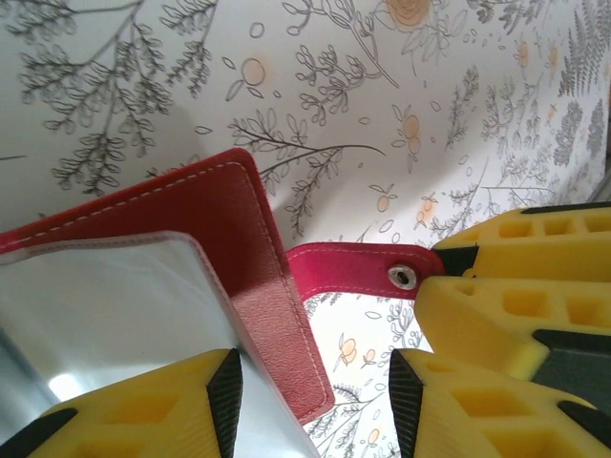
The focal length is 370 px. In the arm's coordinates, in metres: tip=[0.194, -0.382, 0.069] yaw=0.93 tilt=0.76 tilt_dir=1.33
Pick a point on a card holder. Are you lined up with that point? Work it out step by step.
Card holder: at (244, 239)
Where the gripper would land if it went straight down: (250, 326)
Gap right in the image ≈ -0.002 m
Gap up in the image ≈ 0.028 m
Image right, in the arm's axes = (cos(yaw), sin(yaw)) = (cos(0.93), sin(0.93)) = (0.598, 0.802)
Image up, in the arm's axes = (-sin(yaw), cos(yaw)) = (-0.802, 0.598)
Move = gap right × image right + gap up × image up = -0.002 × (0.598, 0.802) + 0.028 × (-0.802, 0.598) = (-0.024, 0.015) m
Target = tip + move = (0.194, -0.382) + (-0.024, 0.015) = (0.170, -0.367) m
Length of the move = √((-0.024)² + 0.015²) = 0.028 m
Lined up (within 0.02 m)? 0.028 ≥ 0.02, so no
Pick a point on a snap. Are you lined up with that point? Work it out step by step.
Snap: at (403, 277)
Where the gripper would land if it went straight down: (250, 326)
Gap right in the image ≈ 0.041 m
Gap up in the image ≈ 0.013 m
Image right, in the arm's axes = (cos(yaw), sin(yaw)) = (cos(0.93), sin(0.93)) = (0.598, 0.802)
Image up, in the arm's axes = (-sin(yaw), cos(yaw)) = (-0.802, 0.598)
Move = gap right × image right + gap up × image up = 0.041 × (0.598, 0.802) + 0.013 × (-0.802, 0.598) = (0.014, 0.041) m
Target = tip + move = (0.194, -0.382) + (0.014, 0.041) = (0.208, -0.341) m
Length of the move = √(0.014² + 0.041²) = 0.043 m
Lined up (within 0.02 m)? 0.043 ≥ 0.02, so no
